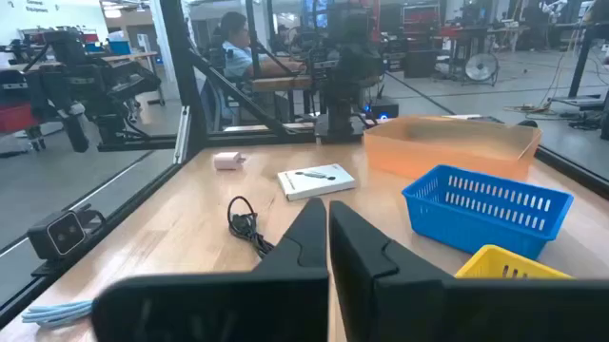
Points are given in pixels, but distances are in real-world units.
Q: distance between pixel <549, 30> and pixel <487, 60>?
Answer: 71.4 cm
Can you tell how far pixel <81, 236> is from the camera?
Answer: 40.8 cm
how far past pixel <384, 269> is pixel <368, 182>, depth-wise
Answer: 47.2 cm
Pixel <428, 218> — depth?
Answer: 36.7 cm
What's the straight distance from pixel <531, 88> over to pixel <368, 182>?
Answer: 453.0 cm
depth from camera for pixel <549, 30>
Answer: 382.2 cm
